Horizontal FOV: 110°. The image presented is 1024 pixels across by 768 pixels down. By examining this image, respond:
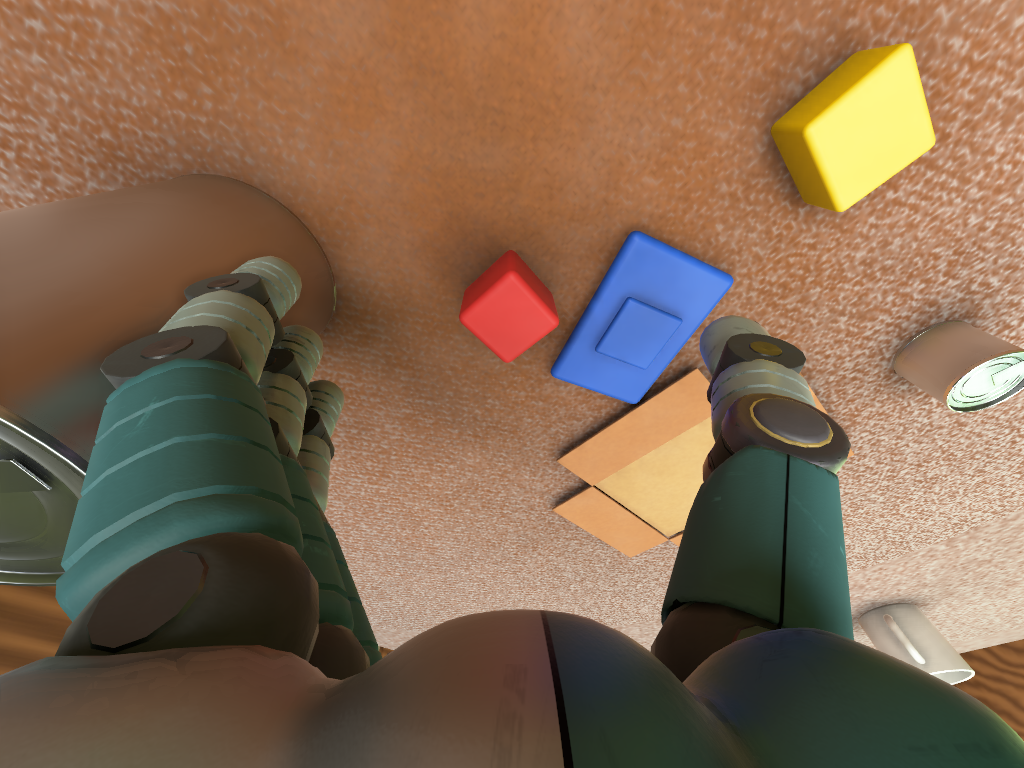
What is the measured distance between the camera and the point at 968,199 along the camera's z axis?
243 millimetres

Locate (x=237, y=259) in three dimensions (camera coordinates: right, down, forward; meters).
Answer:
(-0.139, -0.063, 0.183)

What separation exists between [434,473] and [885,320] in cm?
43.1

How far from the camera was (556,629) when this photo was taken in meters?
0.045

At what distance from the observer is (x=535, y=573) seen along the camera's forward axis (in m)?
0.535

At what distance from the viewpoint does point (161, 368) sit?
3.52 inches

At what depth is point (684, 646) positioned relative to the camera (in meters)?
0.076

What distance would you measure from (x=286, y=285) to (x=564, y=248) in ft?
0.574

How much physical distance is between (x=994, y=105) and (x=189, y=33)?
45.2 cm

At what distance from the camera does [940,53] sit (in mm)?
198

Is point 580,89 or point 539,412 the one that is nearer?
point 580,89

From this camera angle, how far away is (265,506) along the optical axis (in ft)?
0.213

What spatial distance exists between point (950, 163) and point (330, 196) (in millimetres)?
397

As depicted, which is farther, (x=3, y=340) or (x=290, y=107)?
(x=290, y=107)

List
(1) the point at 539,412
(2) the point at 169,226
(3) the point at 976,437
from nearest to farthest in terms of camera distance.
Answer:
1. (2) the point at 169,226
2. (1) the point at 539,412
3. (3) the point at 976,437

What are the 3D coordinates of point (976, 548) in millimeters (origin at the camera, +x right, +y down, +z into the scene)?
(663, 235, 516)

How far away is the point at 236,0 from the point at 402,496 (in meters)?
0.402

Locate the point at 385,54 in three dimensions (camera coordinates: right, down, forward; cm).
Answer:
(-6.8, -17.7, 19.4)

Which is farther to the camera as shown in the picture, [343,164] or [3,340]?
[343,164]

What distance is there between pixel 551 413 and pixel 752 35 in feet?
0.918

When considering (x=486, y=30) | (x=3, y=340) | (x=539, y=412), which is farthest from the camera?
(x=539, y=412)

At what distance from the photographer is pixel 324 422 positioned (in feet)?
0.647

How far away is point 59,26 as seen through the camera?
0.186 m
